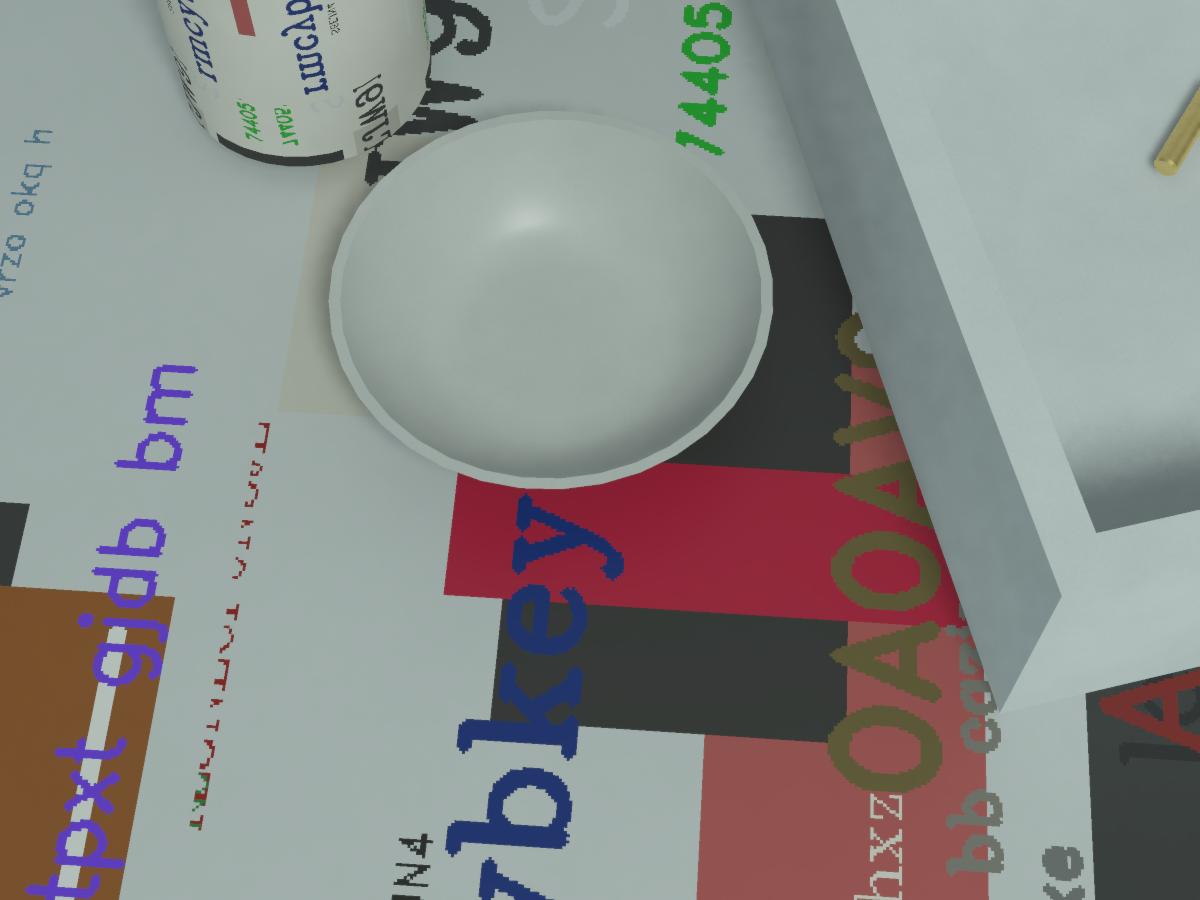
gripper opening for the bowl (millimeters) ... 116
